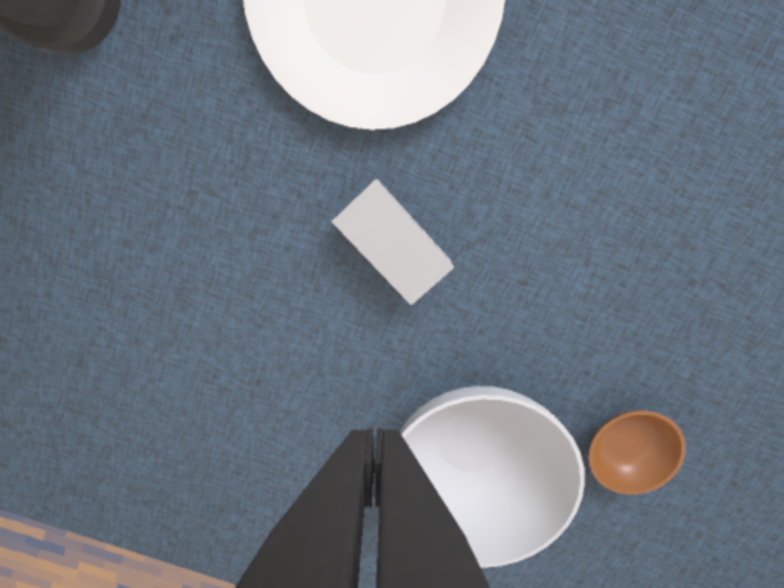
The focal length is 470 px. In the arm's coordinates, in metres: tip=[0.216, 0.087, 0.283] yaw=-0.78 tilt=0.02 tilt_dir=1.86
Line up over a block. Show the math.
Block: pixel (392, 242)
Going straight down, the gripper lands at: (392, 269)
Error right in the picture ≈ 0.000 m
Error up in the picture ≈ 0.018 m
Picture right, in the arm's axes = (cos(yaw), sin(yaw)) = (cos(-0.78), sin(-0.78)) = (0.711, -0.703)
Picture up, in the arm's axes = (-sin(yaw), cos(yaw)) = (0.703, 0.711)
Move = error right × picture right + error up × picture up = 0.000 × (0.711, -0.703) + 0.018 × (0.703, 0.711) = (0.013, 0.013) m
Goal = tip + move = (0.216, 0.087) + (0.013, 0.013) = (0.229, 0.100) m
Distance to move = √(0.013² + 0.013²) = 0.018 m
Lined up before moving (within 0.02 m)? 0.018 < 0.02, so yes
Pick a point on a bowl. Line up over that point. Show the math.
Bowl: pixel (499, 469)
Going straight down, the gripper lands at: (392, 269)
Error right in the picture ≈ 0.094 m
Error up in the picture ≈ -0.184 m
Picture right, in the arm's axes = (cos(yaw), sin(yaw)) = (cos(-0.78), sin(-0.78)) = (0.711, -0.703)
Picture up, in the arm's axes = (-sin(yaw), cos(yaw)) = (0.703, 0.711)
Move = error right × picture right + error up × picture up = 0.094 × (0.711, -0.703) + (-0.184) × (0.703, 0.711) = (-0.063, -0.197) m
Goal = tip + move = (0.216, 0.087) + (-0.063, -0.197) = (0.153, -0.110) m
Distance to move = √((-0.063)² + (-0.197)²) = 0.207 m
Lined up before moving (within 0.02 m)? 0.207 ≥ 0.02, so no
